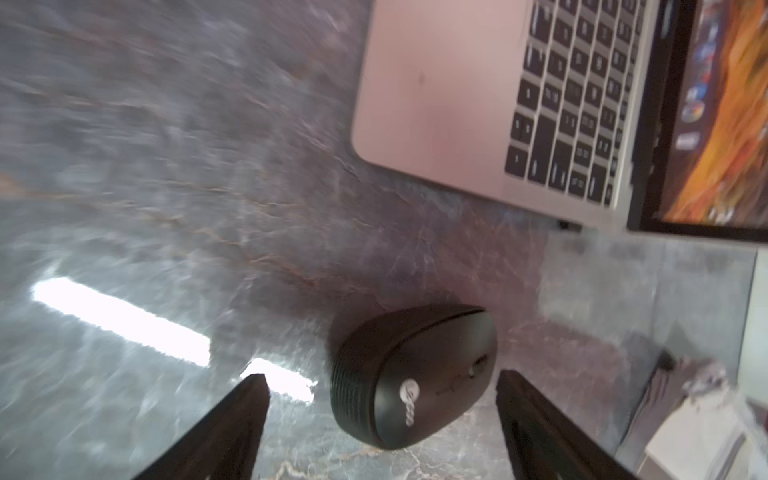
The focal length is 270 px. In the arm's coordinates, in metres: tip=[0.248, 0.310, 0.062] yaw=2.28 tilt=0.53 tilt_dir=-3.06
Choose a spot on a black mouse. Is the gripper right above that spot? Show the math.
Black mouse: at (412, 374)
Spot straight below the gripper: (363, 356)
Error right in the picture ≈ 0.020 m
Error up in the picture ≈ -0.007 m
Picture right, in the arm's axes = (cos(yaw), sin(yaw)) = (cos(2.28), sin(2.28)) = (-0.651, 0.759)
Picture up, in the arm's axes = (-sin(yaw), cos(yaw)) = (-0.759, -0.651)
Move = error right × picture right + error up × picture up = 0.020 × (-0.651, 0.759) + (-0.007) × (-0.759, -0.651) = (-0.008, 0.020) m
Target = tip + move = (0.248, 0.310) + (-0.008, 0.020) = (0.240, 0.330) m
Distance to move = √((-0.008)² + 0.020²) = 0.022 m
Lined up (within 0.02 m)? 0.022 ≥ 0.02, so no
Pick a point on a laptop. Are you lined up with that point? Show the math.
Laptop: at (588, 112)
Spot straight below the gripper: (363, 356)
Error right in the picture ≈ 0.161 m
Error up in the picture ≈ 0.125 m
Picture right, in the arm's axes = (cos(yaw), sin(yaw)) = (cos(2.28), sin(2.28)) = (-0.651, 0.759)
Picture up, in the arm's axes = (-sin(yaw), cos(yaw)) = (-0.759, -0.651)
Move = error right × picture right + error up × picture up = 0.161 × (-0.651, 0.759) + 0.125 × (-0.759, -0.651) = (-0.200, 0.041) m
Target = tip + move = (0.248, 0.310) + (-0.200, 0.041) = (0.048, 0.351) m
Distance to move = √((-0.200)² + 0.041²) = 0.204 m
Lined up (within 0.02 m)? 0.204 ≥ 0.02, so no
